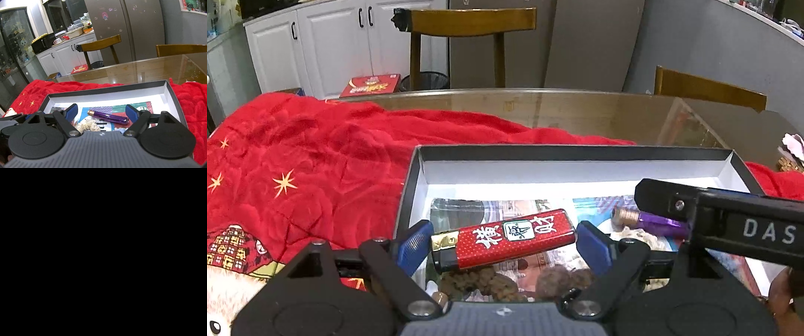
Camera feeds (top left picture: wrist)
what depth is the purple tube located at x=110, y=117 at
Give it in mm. 181 millimeters
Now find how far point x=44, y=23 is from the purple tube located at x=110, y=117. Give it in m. 2.41 meters
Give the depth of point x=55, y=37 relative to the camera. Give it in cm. 174 centimeters
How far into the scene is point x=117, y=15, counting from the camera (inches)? 37 inches
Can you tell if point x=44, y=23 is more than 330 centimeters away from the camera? No
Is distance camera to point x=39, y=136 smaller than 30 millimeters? No
